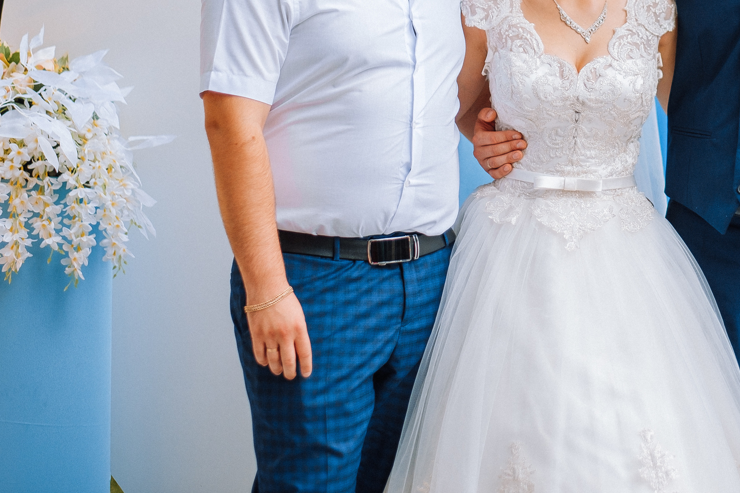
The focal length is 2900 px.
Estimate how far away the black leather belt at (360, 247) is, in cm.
476.0
